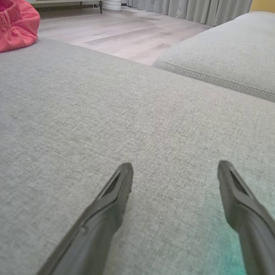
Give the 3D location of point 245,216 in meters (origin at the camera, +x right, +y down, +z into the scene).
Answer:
(0.038, 0.028, 0.068)

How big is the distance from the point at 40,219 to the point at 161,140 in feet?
0.278

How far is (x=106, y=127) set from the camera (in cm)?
15.7

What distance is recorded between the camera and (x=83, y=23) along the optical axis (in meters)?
2.323

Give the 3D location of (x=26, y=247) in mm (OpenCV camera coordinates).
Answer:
(-46, 45, 91)

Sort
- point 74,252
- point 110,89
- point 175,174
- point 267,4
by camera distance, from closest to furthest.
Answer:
point 74,252
point 175,174
point 110,89
point 267,4

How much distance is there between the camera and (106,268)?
8.2cm

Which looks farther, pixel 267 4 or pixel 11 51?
pixel 267 4

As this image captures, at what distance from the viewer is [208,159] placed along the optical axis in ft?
0.435

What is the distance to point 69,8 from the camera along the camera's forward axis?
116.08 inches

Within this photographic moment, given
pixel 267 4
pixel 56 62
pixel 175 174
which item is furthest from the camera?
pixel 267 4

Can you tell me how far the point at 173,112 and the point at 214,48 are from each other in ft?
1.310

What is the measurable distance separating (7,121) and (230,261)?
0.532 feet

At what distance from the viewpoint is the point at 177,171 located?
0.404 feet

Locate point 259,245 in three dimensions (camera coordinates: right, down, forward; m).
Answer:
(0.037, 0.033, 0.057)

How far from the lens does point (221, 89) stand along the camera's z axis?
0.831 ft

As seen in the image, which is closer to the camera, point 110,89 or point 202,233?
point 202,233

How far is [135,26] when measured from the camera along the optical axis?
2.492 m

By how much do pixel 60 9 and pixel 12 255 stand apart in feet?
10.770

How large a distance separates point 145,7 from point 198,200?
4.153 metres

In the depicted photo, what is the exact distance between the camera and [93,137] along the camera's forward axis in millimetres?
148

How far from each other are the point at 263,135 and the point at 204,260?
12.1 centimetres

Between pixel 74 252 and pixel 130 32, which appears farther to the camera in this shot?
pixel 130 32
